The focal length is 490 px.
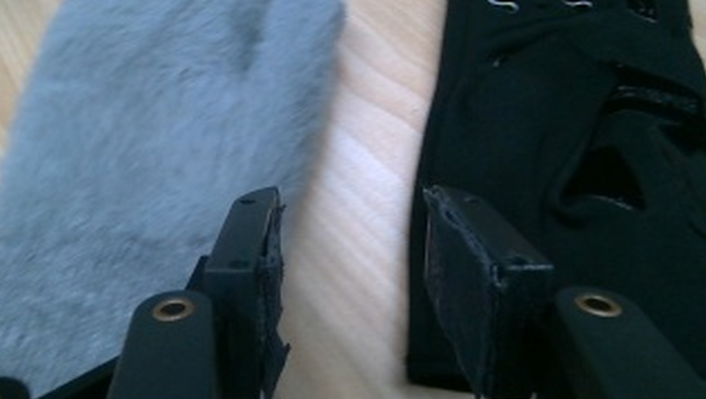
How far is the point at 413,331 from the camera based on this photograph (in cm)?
13.7

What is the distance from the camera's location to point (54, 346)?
0.311 ft

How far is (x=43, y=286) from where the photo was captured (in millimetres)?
113

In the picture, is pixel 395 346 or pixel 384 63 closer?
pixel 395 346

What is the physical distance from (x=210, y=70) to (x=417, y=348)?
0.102 m

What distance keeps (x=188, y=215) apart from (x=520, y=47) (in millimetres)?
132

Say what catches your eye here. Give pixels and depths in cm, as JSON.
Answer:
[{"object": "black glove", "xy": [589, 134], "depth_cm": 16.7}]

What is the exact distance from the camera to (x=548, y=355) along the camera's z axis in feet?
0.233

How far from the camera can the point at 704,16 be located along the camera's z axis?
0.213 m

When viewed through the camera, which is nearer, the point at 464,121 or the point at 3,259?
the point at 3,259

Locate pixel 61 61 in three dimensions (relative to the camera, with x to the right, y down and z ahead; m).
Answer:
(-0.085, -0.040, 0.133)

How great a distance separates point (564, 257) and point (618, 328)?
0.274 ft

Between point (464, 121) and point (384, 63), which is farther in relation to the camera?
point (384, 63)

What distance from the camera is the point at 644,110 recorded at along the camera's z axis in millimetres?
175

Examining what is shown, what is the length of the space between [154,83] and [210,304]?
96mm

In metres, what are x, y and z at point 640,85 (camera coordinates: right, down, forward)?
(0.103, -0.041, 0.182)

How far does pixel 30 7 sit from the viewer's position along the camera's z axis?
0.635 ft

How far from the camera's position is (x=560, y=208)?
0.149m
